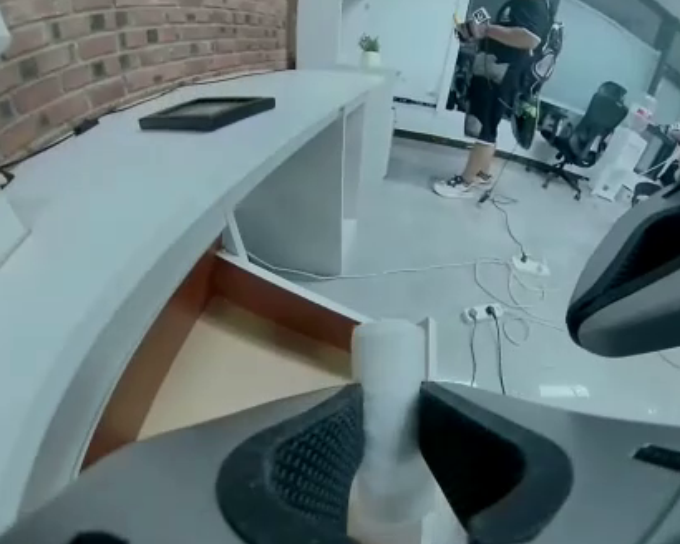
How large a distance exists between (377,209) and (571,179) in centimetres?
241.7

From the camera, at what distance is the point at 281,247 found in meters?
1.030

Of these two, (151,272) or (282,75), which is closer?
(151,272)

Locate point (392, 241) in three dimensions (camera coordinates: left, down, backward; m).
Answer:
(-0.266, -0.159, -1.256)

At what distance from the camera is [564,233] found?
1.354 meters

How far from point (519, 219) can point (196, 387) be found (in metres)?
1.910

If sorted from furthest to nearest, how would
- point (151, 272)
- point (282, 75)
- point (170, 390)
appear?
1. point (282, 75)
2. point (170, 390)
3. point (151, 272)

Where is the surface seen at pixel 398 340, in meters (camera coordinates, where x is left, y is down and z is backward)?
(-0.028, 0.034, -0.117)

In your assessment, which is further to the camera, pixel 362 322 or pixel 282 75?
pixel 282 75

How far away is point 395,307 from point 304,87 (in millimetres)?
805

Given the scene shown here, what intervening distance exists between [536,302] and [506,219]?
2.380ft

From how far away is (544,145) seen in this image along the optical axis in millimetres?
2055

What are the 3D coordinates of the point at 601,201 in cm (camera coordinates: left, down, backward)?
(-284.0, -78.4, -179.7)

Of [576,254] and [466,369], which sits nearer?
[466,369]

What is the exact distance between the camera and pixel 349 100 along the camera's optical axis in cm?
41.5

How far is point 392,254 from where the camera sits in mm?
1185

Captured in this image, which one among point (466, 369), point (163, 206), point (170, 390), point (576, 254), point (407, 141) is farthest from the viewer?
point (407, 141)

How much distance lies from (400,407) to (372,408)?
0.013 metres

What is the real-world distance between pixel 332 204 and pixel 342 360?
561 mm

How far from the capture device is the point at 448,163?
2.075m

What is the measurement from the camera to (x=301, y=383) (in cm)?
35.8

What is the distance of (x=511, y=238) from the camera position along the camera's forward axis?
1.298 metres

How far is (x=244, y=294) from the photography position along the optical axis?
35.3cm
